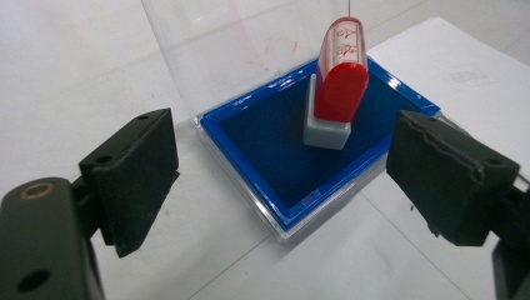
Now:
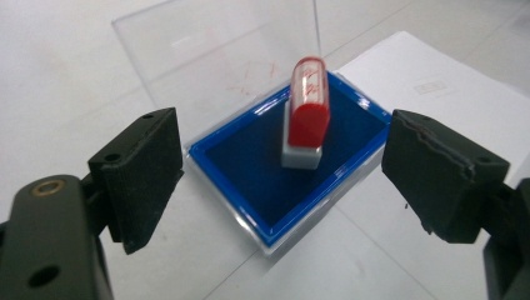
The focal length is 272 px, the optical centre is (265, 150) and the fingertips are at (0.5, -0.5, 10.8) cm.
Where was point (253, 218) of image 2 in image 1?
[269, 197]
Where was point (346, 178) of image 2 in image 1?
[375, 162]
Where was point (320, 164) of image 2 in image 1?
[347, 145]
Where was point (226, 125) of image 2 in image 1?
[243, 97]
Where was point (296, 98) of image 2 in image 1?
[329, 61]
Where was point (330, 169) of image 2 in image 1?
[358, 151]
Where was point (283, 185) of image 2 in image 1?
[304, 164]
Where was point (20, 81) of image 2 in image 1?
[25, 41]
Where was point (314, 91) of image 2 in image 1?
[352, 52]
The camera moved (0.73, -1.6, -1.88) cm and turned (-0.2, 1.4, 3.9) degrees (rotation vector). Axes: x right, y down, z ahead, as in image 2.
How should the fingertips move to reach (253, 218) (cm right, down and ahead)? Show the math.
In image 1: (269, 197)
Lens distortion: small
Without the rotation = (269, 197) rotated by (0.2, -1.4, -3.9) degrees = (266, 196)
Disparity in y = 196 - 218 = -22 px
Pixels from centre = 196 - 150 = 46 px
Depth = (focal length · move down - pixels from centre · move ahead) / disparity = (272 · (-1.6) - 46 · (-1.88)) / (-22) = (-435.2 - (-86.48)) / (-22) = -348.72 / (-22) = 15.9 cm
Right of the camera = (x - centre x) · depth / focal length = (253 - 265) · 15.9 / 272 = -0.7 cm
Down from the camera = (y - centre y) · depth / focal length = (218 - 150) · 15.9 / 272 = 4.0 cm
Offset = (right, down, depth) - fingertips = (-0.7, 4.0, 15.9) - (0.5, -0.5, 10.8) = (-1.2, 4.5, 5.1) cm
If I closed now, would that point be between the fingertips? no
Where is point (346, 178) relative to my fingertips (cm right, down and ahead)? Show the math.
In image 1: (375, 162)
Lens distortion: small
Without the rotation = (375, 162) rotated by (0.2, -1.4, -3.9) degrees = (368, 154)
Disparity in y = 154 - 178 = -24 px
Pixels from centre = 154 - 150 = 4 px
Depth = (focal length · move down - pixels from centre · move ahead) / disparity = (272 · (-1.6) - 4 · (-1.88)) / (-24) = (-435.2 - (-7.52)) / (-24) = -427.68 / (-24) = 17.8 cm
Right of the camera = (x - centre x) · depth / focal length = (346 - 265) · 17.8 / 272 = 5.3 cm
Down from the camera = (y - centre y) · depth / focal length = (178 - 150) · 17.8 / 272 = 1.8 cm
Offset = (right, down, depth) - fingertips = (5.3, 1.8, 17.8) - (0.5, -0.5, 10.8) = (4.8, 2.3, 7.0) cm
If I closed now, would that point be between the fingertips? no
